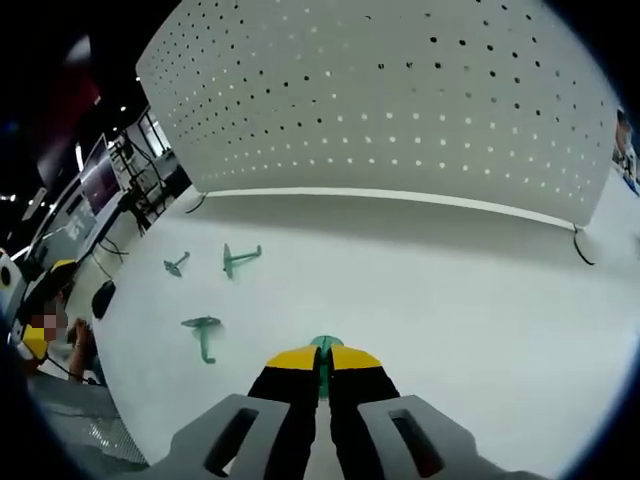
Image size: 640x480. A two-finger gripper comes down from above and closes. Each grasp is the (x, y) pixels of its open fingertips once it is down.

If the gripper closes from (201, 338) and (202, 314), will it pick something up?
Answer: Yes

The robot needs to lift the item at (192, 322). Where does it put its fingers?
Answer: [[203, 336], [205, 314]]

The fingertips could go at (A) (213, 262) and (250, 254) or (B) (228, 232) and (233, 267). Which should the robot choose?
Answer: A

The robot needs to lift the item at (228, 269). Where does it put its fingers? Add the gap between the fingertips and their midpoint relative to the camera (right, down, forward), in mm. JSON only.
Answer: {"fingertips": [[232, 283], [234, 243]], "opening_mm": 64, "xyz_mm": [-104, 16, 229]}

